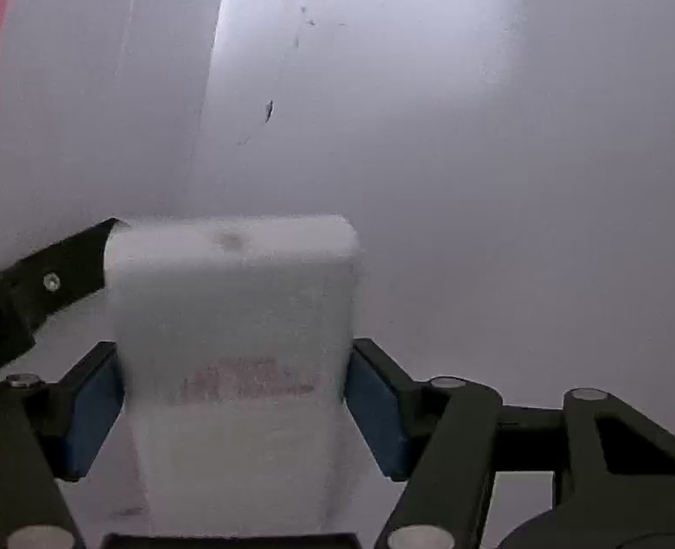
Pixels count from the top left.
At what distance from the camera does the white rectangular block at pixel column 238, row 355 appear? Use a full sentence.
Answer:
The estimated depth of the white rectangular block at pixel column 238, row 355 from the camera is 12.5 cm.
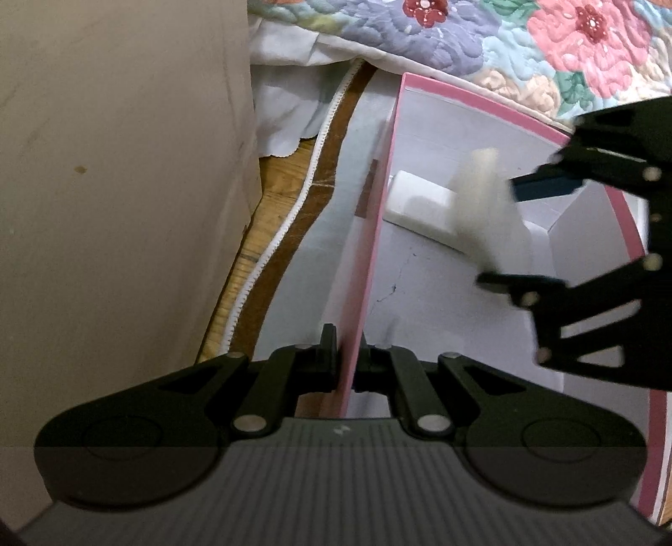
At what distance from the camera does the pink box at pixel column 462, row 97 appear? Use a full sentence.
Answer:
The estimated depth of the pink box at pixel column 462, row 97 from the camera is 20.0 cm.
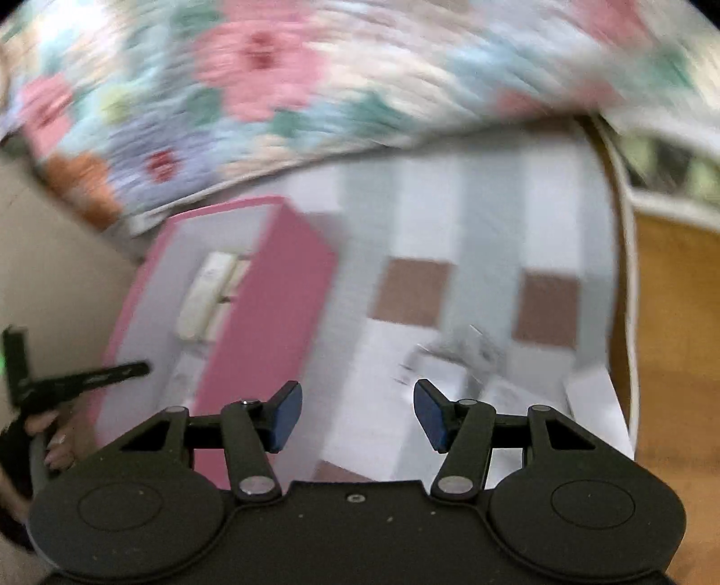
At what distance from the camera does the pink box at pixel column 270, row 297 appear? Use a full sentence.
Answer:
The estimated depth of the pink box at pixel column 270, row 297 from the camera is 28.4 cm.
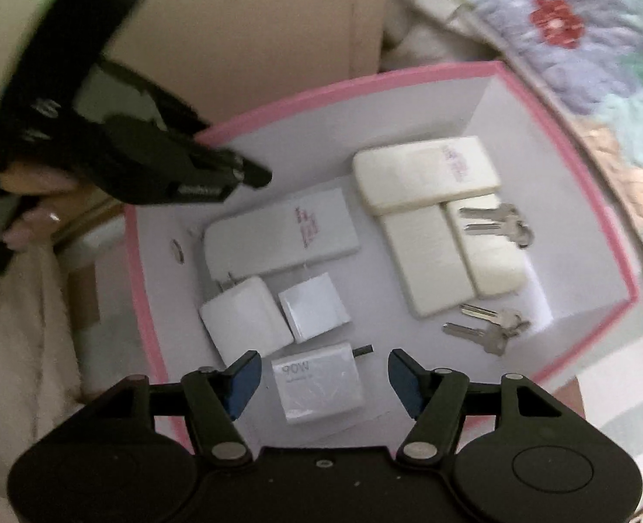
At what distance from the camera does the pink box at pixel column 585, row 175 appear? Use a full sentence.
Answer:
The estimated depth of the pink box at pixel column 585, row 175 from the camera is 16.5 cm.
